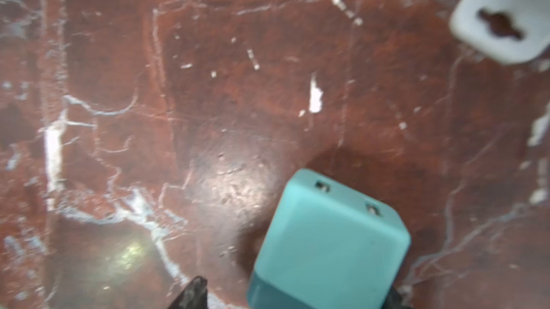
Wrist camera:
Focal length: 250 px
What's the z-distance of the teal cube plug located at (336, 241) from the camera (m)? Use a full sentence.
In this image, the depth of the teal cube plug located at (336, 241) is roughly 0.075m.
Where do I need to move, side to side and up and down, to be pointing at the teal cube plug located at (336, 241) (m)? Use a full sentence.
In the wrist camera view, aligning the jaws with the teal cube plug located at (336, 241) takes a move of 0.017m to the right and 0.030m up.
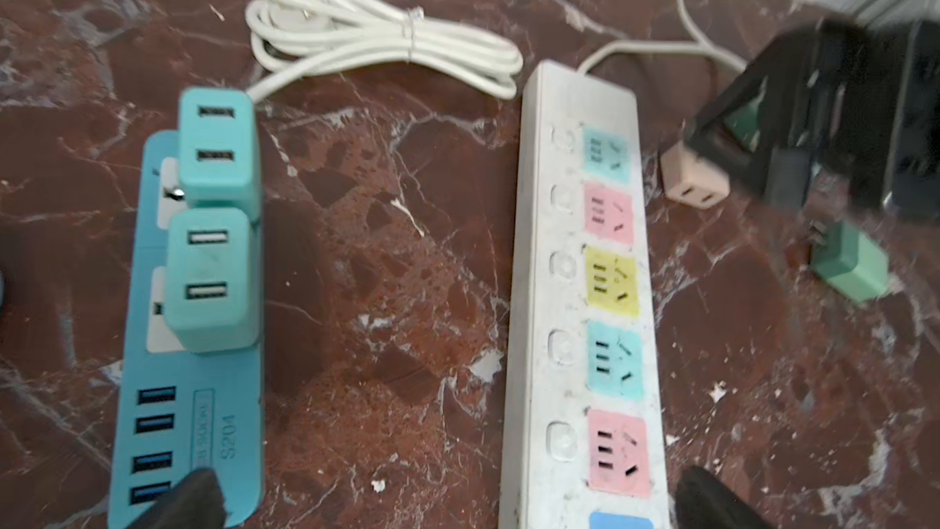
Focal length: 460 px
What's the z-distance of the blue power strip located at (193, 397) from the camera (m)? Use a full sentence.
In this image, the depth of the blue power strip located at (193, 397) is roughly 0.179m.
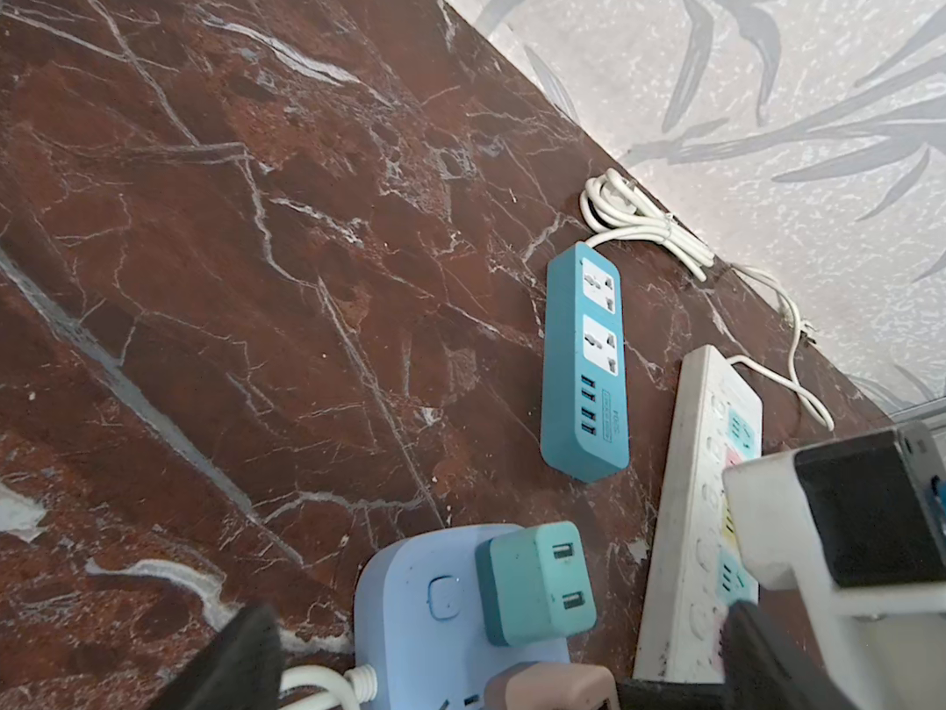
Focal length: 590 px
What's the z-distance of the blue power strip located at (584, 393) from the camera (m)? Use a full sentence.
In this image, the depth of the blue power strip located at (584, 393) is roughly 0.380m.
